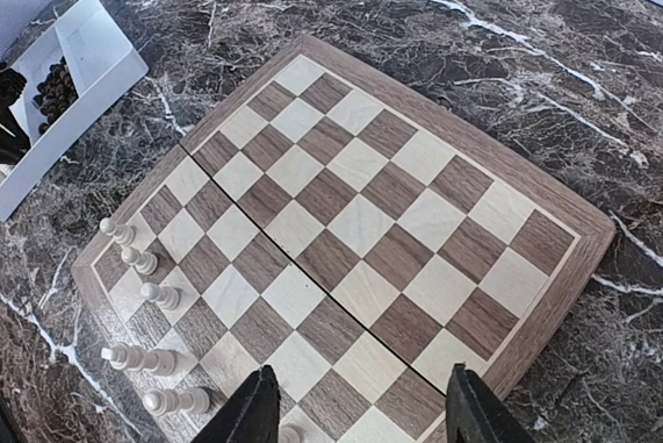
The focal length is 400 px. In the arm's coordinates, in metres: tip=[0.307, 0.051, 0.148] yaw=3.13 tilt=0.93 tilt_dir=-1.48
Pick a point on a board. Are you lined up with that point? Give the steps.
Board: pixel (337, 224)
Spot straight below the gripper: (393, 384)
Error right in the image ~ -0.031 m
Error up in the image ~ 0.095 m
Image right, in the arm's axes = (cos(yaw), sin(yaw)) = (cos(3.13), sin(3.13)) = (-1.000, 0.012)
Image up, in the arm's axes = (-sin(yaw), cos(yaw)) = (-0.012, -1.000)
Move = error right * image right + error up * image up = -0.031 * (-1.000, 0.012) + 0.095 * (-0.012, -1.000) = (0.030, -0.095) m
Goal = tip + move = (0.307, 0.051) + (0.030, -0.095) = (0.337, -0.044) m
Distance to move = sqrt(0.030**2 + (-0.095)**2) = 0.100 m
Lined up (within 0.02 m)? 0.100 >= 0.02, so no
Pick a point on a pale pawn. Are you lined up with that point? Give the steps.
Pale pawn: pixel (143, 262)
Spot straight below the gripper: (393, 384)
Error right in the image ~ -0.165 m
Error up in the image ~ 0.069 m
Image right, in the arm's axes = (cos(yaw), sin(yaw)) = (cos(3.13), sin(3.13)) = (-1.000, 0.012)
Image up, in the arm's axes = (-sin(yaw), cos(yaw)) = (-0.012, -1.000)
Move = error right * image right + error up * image up = -0.165 * (-1.000, 0.012) + 0.069 * (-0.012, -1.000) = (0.164, -0.071) m
Goal = tip + move = (0.307, 0.051) + (0.164, -0.071) = (0.471, -0.020) m
Distance to move = sqrt(0.164**2 + (-0.071)**2) = 0.179 m
Lined up (within 0.02 m)? 0.179 >= 0.02, so no
